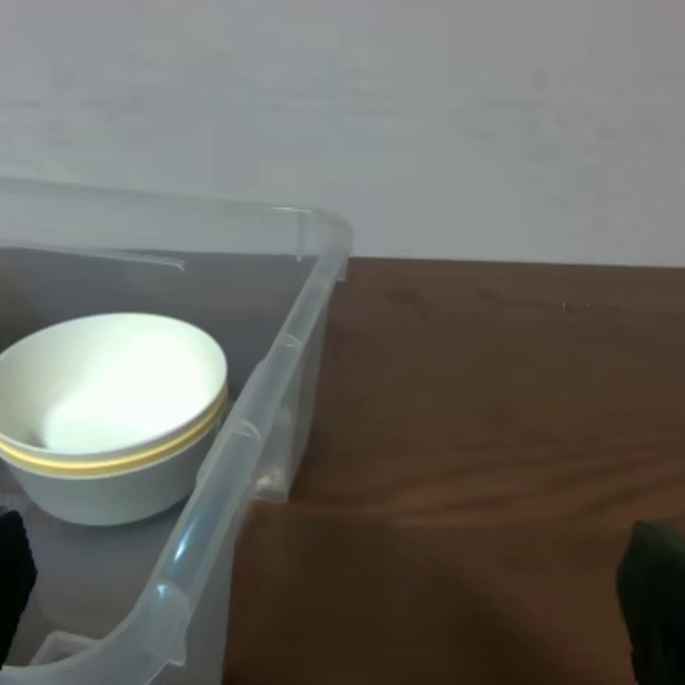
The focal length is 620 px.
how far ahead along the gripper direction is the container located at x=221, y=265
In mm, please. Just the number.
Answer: 266
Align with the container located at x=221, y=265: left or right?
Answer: left
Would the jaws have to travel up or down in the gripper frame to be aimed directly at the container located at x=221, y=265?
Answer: down
